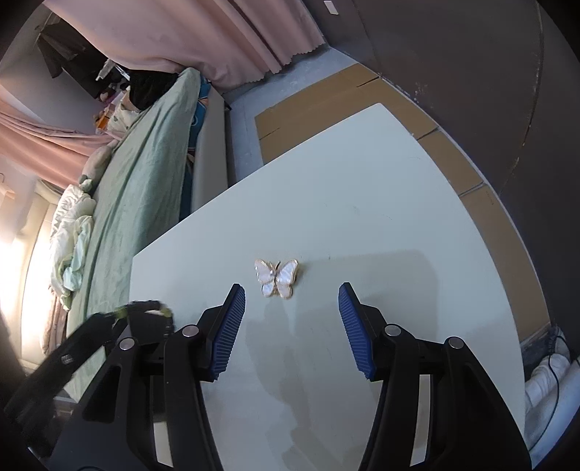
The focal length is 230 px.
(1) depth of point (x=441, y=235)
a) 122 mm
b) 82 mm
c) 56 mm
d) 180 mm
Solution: a
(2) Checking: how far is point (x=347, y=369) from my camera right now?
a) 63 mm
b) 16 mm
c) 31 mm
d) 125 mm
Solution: d
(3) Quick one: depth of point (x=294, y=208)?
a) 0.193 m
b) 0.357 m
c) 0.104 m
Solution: a
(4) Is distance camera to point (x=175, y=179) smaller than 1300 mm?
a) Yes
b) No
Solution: a
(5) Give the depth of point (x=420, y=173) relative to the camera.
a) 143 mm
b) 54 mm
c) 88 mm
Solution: a
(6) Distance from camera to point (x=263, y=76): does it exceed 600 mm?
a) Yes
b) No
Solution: a
